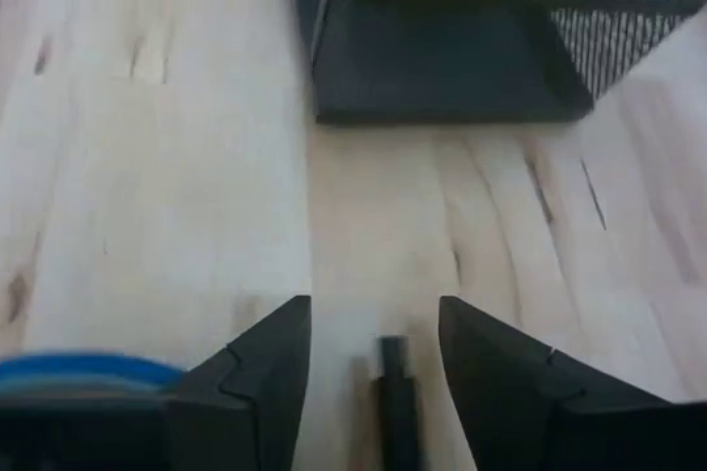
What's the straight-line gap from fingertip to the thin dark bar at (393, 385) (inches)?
0.8
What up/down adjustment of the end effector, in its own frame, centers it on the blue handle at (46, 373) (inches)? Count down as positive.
0.2
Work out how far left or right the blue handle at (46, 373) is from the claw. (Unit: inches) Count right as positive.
-2.9
